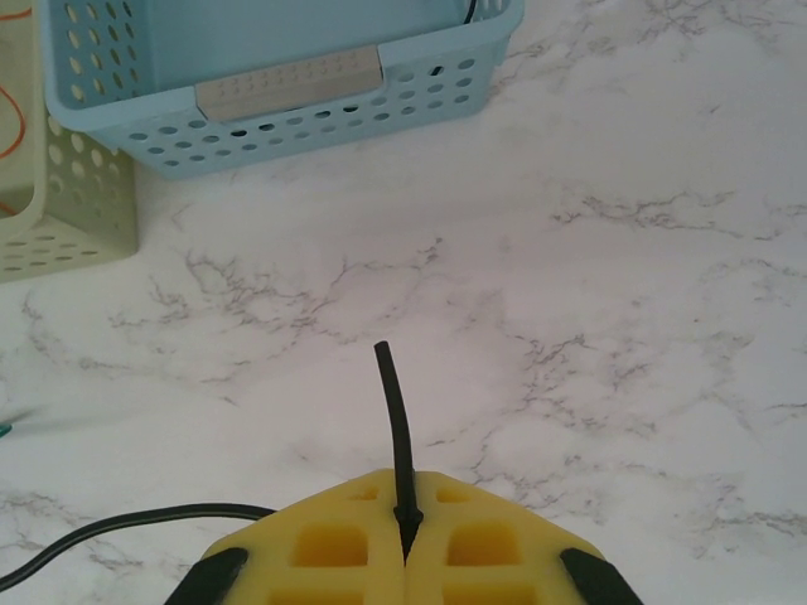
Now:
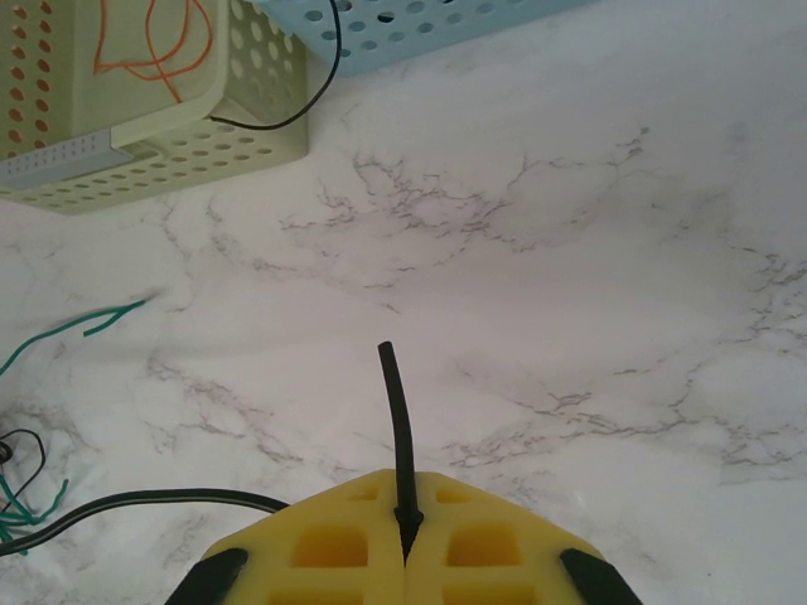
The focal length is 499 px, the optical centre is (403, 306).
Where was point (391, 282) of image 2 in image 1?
[228, 376]
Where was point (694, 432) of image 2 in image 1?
[490, 488]
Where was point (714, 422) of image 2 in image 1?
[504, 478]
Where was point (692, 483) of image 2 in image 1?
hidden
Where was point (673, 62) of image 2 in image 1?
[456, 186]
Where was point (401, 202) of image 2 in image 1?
[234, 299]
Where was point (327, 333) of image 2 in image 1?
[164, 429]
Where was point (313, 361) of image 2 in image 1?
[150, 459]
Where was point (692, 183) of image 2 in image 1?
[476, 284]
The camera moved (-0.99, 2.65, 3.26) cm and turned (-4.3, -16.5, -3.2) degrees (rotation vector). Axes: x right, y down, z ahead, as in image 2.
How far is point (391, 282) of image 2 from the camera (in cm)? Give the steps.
In image 1: (228, 376)
Lens distortion: small
Without the rotation = (228, 376) rotated by (4.3, 16.5, 3.2) degrees = (377, 330)
Shift in y = 330 - 282 = 48 px
Pixels from centre = 330 - 306 = 24 px
Depth = (focal length * move down - pixels from centre * move ahead) / shift = (499 * 2.65 - 24 * 3.26) / 48 = (1322.35 - 78.24) / 48 = 1244.11 / 48 = 25.9 cm
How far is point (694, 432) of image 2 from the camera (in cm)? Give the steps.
In image 1: (490, 488)
Lens distortion: small
Without the rotation = (490, 488) rotated by (4.3, 16.5, 3.2) degrees = (635, 470)
Shift in x = 635 - 694 = -59 px
Pixels from centre = 635 - 403 = 232 px
Depth = (focal length * move right - pixels from centre * move ahead) / shift = (499 * (-0.99) - 232 * 3.26) / (-59) = (-494.01 - 756.32) / (-59) = -1250.33 / (-59) = 21.2 cm
